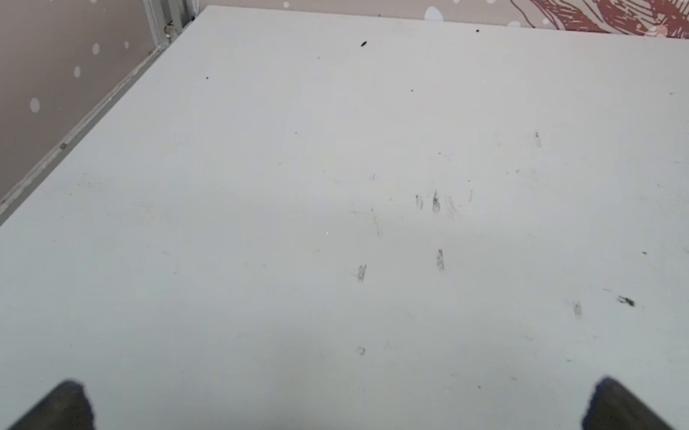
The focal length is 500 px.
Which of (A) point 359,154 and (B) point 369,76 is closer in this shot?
(A) point 359,154

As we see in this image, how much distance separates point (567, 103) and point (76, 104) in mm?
386

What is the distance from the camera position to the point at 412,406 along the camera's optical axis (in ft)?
0.691

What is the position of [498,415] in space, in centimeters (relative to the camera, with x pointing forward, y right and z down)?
(20.8, 5.8, 6.8)

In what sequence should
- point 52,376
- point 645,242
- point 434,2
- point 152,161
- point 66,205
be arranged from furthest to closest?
point 434,2 → point 152,161 → point 66,205 → point 645,242 → point 52,376

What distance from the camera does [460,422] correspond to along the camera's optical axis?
20.6cm

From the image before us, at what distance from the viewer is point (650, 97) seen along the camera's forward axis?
34.3 centimetres

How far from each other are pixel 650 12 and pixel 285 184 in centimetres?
36.5

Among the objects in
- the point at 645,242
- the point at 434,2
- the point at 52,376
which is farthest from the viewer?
the point at 434,2

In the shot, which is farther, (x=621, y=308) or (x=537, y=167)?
(x=537, y=167)

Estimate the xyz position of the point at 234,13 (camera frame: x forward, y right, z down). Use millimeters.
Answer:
(447, -104, -180)

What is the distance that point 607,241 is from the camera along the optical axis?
0.259 metres

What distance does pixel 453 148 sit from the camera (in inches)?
12.20

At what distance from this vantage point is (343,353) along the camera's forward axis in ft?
0.738

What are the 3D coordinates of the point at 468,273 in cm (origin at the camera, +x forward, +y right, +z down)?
(24.9, 5.9, 2.3)

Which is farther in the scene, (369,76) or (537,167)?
(369,76)

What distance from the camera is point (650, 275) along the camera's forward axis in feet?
0.805

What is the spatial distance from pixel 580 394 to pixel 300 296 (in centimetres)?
12.0

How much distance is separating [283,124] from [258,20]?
15.7 centimetres

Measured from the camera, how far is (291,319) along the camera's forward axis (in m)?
0.236

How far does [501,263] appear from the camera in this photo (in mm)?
253

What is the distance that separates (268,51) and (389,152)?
0.154m

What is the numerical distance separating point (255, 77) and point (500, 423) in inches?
10.62
